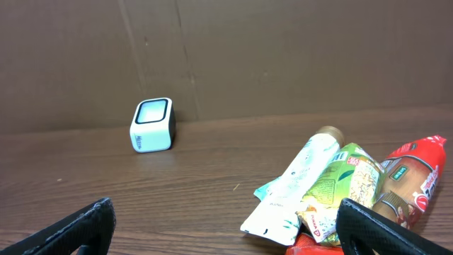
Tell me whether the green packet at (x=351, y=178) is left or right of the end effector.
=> right
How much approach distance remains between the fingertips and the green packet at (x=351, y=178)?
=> 13.4 cm
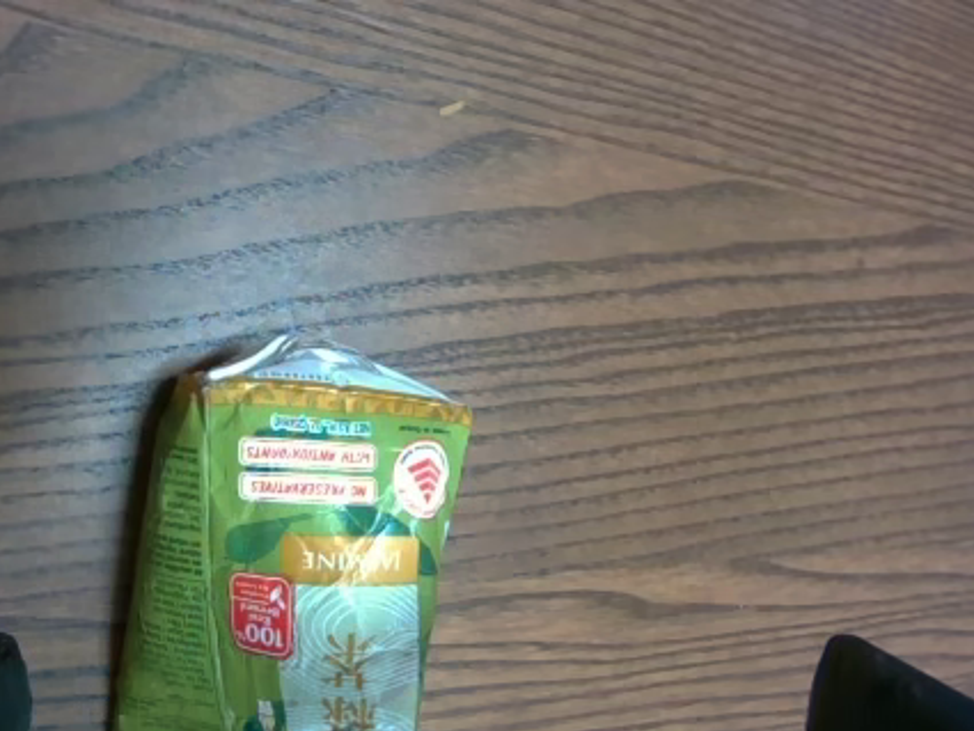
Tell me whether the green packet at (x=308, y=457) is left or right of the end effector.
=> left
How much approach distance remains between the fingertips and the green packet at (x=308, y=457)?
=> 4.3 cm
